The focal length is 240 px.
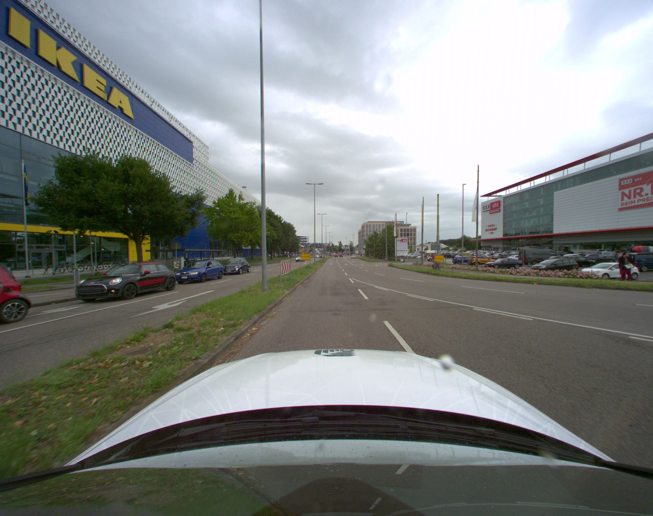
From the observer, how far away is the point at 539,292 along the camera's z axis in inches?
421

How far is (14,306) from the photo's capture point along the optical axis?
6.25 m

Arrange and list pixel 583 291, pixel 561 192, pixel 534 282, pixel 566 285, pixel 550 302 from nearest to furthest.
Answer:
pixel 550 302 → pixel 583 291 → pixel 566 285 → pixel 534 282 → pixel 561 192

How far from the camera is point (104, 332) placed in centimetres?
515

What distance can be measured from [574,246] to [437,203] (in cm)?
7466

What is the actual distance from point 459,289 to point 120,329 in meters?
12.4

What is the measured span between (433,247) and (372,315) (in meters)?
20.8

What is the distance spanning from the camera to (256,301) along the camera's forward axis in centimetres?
753

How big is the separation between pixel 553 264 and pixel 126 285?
3554 centimetres

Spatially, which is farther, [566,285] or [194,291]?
[566,285]

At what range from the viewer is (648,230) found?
57220 millimetres

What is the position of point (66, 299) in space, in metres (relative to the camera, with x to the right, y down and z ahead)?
(-10.82, 1.73, 9.99)

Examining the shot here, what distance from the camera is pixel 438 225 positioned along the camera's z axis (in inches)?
1297

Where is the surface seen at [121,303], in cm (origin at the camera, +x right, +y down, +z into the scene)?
(-754, 167, 879)

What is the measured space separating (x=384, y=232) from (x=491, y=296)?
59620mm

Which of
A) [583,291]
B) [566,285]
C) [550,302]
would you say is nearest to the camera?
[550,302]

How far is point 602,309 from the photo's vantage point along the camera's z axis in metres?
7.00

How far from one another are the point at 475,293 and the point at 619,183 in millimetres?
88296

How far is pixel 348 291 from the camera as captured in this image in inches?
433

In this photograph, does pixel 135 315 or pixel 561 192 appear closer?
pixel 135 315

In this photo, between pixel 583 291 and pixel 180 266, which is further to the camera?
pixel 180 266

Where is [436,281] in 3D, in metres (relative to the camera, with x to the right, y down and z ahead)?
(7.12, 1.63, 16.45)

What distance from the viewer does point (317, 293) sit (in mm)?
10457
